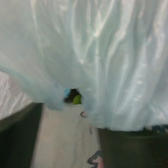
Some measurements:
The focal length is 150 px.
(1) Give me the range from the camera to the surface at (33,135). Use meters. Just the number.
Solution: 0.115
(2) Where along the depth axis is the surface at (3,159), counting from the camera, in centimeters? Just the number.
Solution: 6.8
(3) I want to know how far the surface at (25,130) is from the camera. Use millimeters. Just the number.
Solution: 97
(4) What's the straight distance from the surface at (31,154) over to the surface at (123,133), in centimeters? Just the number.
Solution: 7.7
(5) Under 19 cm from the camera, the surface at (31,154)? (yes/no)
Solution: yes
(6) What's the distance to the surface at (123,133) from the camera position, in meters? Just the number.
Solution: 0.069
